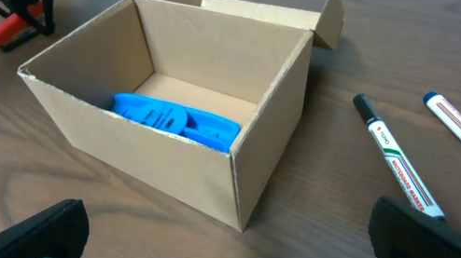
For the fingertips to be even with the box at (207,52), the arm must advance 227 mm.
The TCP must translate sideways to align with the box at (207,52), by 19 mm to the left.
